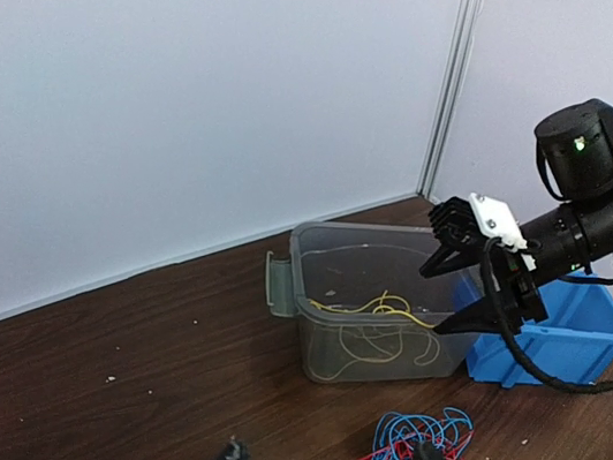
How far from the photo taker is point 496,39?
695 millimetres

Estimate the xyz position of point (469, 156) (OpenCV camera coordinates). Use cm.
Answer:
(37.3, -17.5, 83.2)

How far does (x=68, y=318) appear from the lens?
1.535 ft

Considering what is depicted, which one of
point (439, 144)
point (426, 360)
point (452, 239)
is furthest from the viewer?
point (439, 144)

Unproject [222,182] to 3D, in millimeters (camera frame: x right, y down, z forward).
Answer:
(-136, -77, 619)

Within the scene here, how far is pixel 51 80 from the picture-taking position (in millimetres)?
388

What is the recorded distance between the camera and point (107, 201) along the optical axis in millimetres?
514

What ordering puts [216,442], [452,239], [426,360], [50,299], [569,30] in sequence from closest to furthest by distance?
[452,239], [216,442], [426,360], [50,299], [569,30]

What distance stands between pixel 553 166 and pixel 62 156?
1.798ft

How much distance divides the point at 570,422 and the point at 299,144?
612 millimetres

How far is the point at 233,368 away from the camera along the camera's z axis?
1.447ft

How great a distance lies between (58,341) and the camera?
17.00 inches

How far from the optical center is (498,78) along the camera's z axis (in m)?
0.72

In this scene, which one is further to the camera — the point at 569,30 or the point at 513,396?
the point at 569,30

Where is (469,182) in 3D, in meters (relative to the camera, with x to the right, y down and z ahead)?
(0.380, -0.115, 0.852)

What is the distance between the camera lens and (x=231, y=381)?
0.42m

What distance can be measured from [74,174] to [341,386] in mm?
447

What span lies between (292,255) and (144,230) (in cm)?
28.2

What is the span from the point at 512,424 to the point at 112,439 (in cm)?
46.8

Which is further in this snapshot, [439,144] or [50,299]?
[439,144]

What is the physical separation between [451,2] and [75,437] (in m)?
0.97

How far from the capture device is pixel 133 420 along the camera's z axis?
0.36 m

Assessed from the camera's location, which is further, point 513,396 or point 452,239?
point 513,396
